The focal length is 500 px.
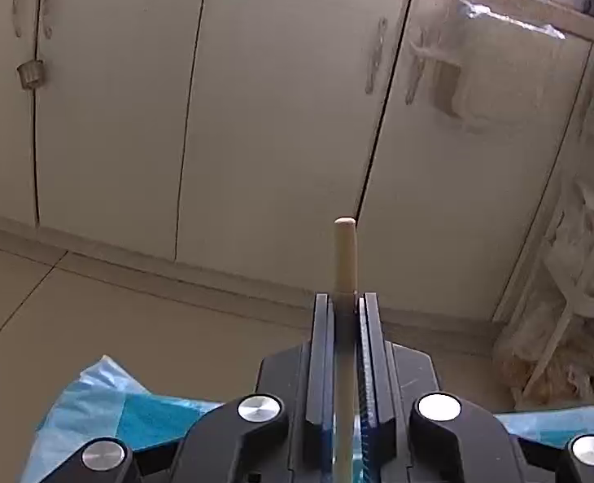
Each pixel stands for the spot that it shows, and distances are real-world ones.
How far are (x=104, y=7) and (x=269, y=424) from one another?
0.974 meters

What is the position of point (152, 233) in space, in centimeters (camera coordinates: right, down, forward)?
(-32.4, -1.4, 109.0)

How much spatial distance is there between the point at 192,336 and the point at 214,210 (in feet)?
0.882

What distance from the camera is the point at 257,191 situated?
39.45 inches

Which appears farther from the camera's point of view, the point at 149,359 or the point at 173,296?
the point at 173,296

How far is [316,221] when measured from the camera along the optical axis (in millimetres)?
1017

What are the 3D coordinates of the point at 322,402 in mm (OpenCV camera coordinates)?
(4, 29, 86)

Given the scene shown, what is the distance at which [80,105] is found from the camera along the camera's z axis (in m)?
0.949

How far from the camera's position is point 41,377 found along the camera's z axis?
837 millimetres

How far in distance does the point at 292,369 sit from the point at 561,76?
927 millimetres

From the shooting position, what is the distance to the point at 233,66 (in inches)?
34.64

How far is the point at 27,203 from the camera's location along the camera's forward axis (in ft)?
3.586

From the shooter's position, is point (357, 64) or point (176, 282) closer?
point (357, 64)

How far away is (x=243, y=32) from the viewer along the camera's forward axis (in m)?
0.847

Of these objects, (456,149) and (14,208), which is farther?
(14,208)

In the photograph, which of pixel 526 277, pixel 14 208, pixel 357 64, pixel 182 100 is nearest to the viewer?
pixel 357 64

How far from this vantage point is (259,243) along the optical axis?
1066mm

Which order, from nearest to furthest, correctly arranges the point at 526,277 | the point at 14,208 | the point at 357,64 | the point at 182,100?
the point at 357,64
the point at 182,100
the point at 526,277
the point at 14,208

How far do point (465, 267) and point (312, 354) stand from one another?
997 mm

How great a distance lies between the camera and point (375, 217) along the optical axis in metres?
0.993

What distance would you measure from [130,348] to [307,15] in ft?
2.370

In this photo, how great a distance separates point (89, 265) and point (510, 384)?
986 mm

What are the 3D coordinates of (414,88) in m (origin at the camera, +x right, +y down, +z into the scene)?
(0.211, -0.275, 0.854)
